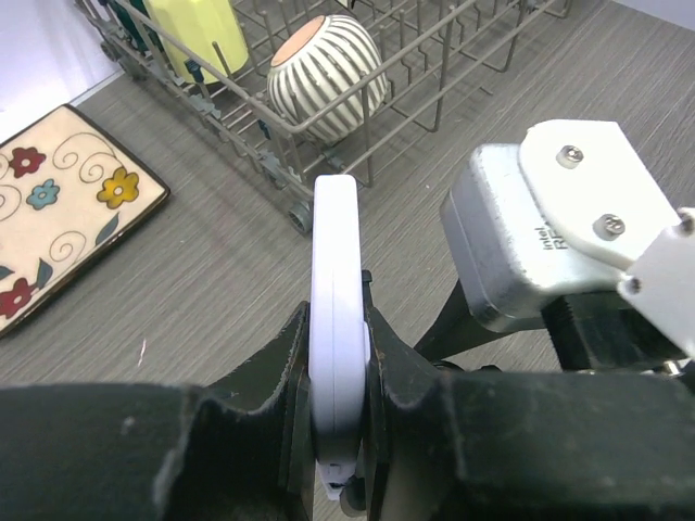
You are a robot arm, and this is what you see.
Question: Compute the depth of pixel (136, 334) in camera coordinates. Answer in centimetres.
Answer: about 38.1 centimeters

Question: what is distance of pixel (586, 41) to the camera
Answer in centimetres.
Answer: about 50.1 centimeters

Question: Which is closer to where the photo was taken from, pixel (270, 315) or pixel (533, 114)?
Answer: pixel (270, 315)

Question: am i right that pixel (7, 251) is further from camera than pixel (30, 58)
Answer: nope

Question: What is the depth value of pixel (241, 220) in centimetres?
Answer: about 42.7 centimeters

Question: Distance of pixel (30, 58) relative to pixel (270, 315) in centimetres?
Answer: about 44.6 centimeters

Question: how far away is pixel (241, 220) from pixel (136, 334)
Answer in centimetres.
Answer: about 14.3 centimeters

